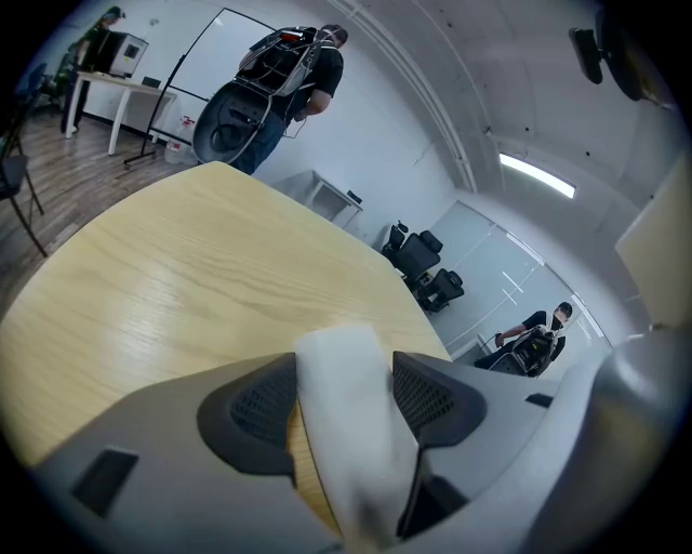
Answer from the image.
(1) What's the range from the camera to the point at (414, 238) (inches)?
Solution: Close to 86.8 inches.
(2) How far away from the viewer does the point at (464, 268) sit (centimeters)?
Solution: That's 292.3 centimeters.
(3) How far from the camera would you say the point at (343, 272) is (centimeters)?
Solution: I'd say 29.1 centimeters.
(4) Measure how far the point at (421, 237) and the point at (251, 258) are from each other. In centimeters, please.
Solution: I'd say 238.8 centimeters.
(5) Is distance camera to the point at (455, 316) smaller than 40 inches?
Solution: no
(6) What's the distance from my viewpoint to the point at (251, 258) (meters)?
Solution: 0.168 meters from the camera.
